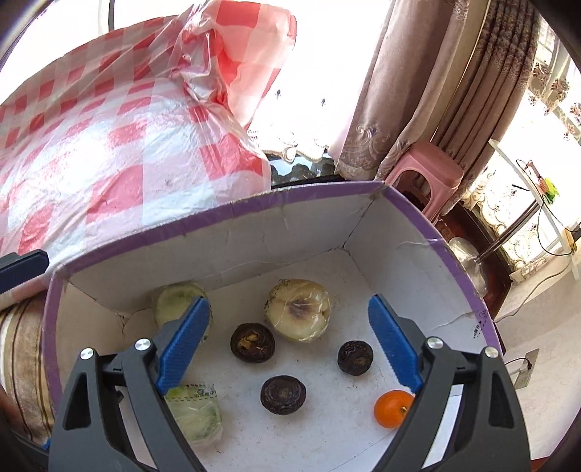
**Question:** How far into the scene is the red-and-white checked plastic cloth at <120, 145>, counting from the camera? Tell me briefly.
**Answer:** The camera is 18.0 cm from the red-and-white checked plastic cloth at <120, 145>.

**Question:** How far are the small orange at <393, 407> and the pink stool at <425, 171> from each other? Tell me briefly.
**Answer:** I get 91.0 cm.

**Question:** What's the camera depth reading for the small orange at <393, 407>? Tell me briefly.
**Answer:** It's roughly 15.0 cm from the lens.

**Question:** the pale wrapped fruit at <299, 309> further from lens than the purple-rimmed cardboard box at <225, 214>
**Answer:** yes

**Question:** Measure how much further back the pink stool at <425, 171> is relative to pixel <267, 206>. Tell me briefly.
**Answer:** Looks like 62.0 cm.

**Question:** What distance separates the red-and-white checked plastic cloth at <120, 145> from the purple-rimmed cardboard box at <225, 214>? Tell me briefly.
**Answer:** The distance is about 17.0 cm.

